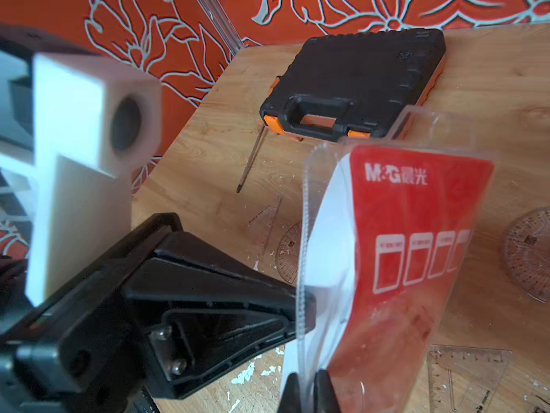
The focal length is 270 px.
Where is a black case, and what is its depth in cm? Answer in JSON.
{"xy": [353, 78], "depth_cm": 41.4}
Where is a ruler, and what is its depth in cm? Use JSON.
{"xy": [466, 371], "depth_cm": 25.1}
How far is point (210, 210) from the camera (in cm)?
52.5
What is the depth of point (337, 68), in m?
0.442
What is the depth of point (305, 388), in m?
0.083
